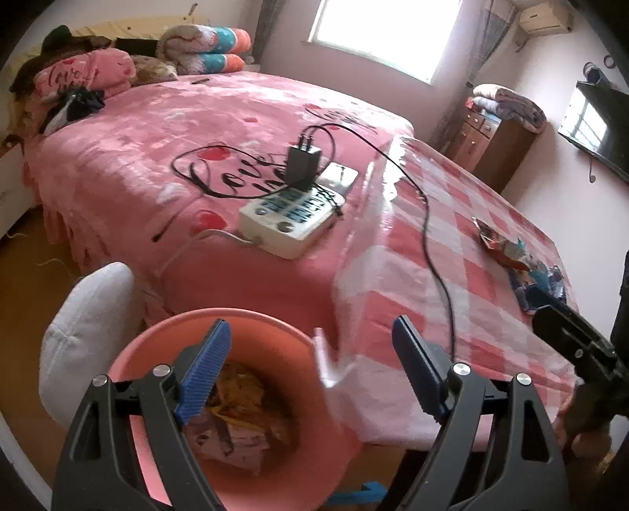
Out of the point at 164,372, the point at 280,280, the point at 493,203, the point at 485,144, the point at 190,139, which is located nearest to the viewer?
the point at 164,372

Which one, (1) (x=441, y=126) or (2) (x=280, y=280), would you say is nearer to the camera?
(2) (x=280, y=280)

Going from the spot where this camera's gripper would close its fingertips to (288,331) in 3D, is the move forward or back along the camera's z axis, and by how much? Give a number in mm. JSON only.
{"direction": "forward", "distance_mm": 82}

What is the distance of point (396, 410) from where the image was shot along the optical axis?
0.12 meters

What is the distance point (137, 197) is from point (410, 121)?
8.758ft

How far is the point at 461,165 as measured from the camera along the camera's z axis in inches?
61.34

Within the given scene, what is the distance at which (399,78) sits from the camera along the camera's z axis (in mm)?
1888

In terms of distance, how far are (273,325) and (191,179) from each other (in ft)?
1.02

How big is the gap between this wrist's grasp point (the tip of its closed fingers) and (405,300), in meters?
0.10

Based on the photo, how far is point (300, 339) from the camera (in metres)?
0.21

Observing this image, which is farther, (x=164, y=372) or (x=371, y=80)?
(x=371, y=80)

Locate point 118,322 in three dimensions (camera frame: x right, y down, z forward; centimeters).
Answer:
(-25.8, 8.8, 23.7)

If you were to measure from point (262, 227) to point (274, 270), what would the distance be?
0.176 feet

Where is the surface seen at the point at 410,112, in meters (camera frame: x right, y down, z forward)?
(1.070, -1.550, 2.088)

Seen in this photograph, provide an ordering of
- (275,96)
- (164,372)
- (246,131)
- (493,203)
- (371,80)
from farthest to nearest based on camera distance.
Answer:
(371,80)
(275,96)
(246,131)
(493,203)
(164,372)

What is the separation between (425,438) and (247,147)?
584 millimetres

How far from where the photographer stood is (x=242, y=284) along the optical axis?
0.29 metres

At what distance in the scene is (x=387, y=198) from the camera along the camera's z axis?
28.0cm

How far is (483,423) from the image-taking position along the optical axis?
12.1 cm

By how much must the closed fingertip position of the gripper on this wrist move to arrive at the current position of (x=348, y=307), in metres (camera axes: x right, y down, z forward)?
(0.031, 0.006, 0.062)

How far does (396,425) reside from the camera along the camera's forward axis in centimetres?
11.7

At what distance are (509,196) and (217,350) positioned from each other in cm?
185.9

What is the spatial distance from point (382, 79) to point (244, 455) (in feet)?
9.43

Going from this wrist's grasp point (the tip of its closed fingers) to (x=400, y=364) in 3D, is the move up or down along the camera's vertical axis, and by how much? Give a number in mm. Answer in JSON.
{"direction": "down", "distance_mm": 39}

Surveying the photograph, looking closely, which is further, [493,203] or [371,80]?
[371,80]

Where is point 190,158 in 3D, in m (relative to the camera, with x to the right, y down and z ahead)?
(-0.248, -0.203, 0.426)

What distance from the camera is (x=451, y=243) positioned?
0.853 ft
